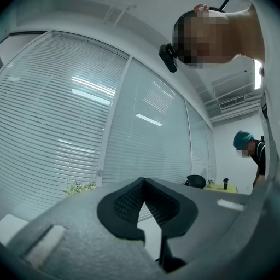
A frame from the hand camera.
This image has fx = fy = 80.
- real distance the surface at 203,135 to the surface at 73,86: 2.22 m
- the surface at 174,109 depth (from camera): 1.00 m
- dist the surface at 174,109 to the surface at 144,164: 0.83 m
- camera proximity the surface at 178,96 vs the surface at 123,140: The surface at 123,140
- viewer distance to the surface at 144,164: 0.59 m
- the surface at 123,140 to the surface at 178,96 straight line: 1.23 m
